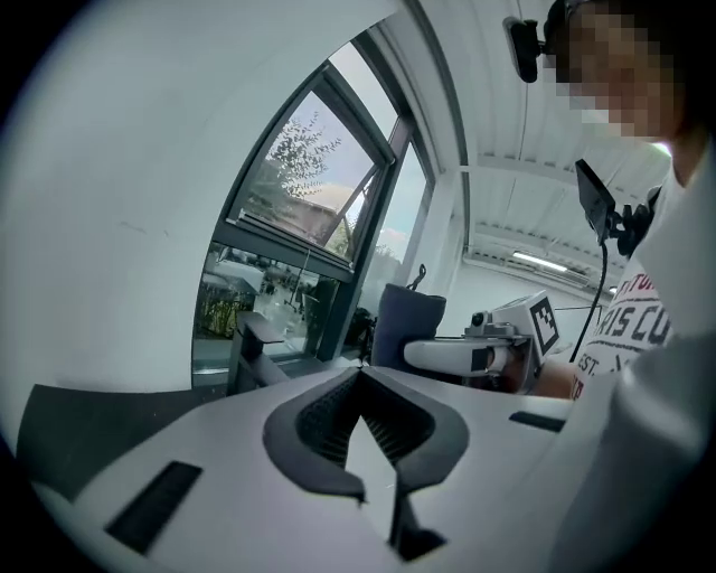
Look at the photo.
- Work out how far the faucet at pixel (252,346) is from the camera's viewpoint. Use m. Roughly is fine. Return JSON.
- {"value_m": 0.24}
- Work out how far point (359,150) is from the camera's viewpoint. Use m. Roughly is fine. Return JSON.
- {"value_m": 0.82}
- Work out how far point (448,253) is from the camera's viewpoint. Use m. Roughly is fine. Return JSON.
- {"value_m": 2.37}
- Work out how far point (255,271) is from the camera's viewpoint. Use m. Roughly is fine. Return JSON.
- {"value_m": 0.64}
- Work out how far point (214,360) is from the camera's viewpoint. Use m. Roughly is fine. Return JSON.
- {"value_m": 0.59}
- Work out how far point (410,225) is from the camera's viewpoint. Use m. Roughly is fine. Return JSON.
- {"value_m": 1.63}
